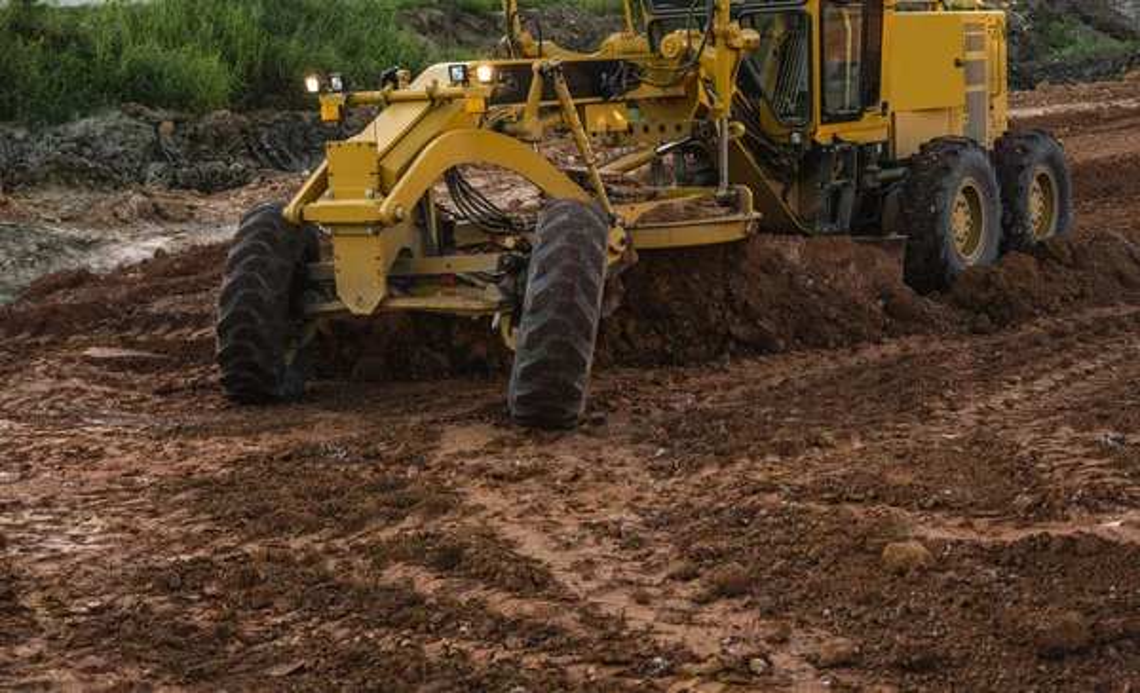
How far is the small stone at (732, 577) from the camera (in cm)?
568.0
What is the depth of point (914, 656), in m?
4.98
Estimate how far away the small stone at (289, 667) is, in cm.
518.4
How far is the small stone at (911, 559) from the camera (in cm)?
568.8
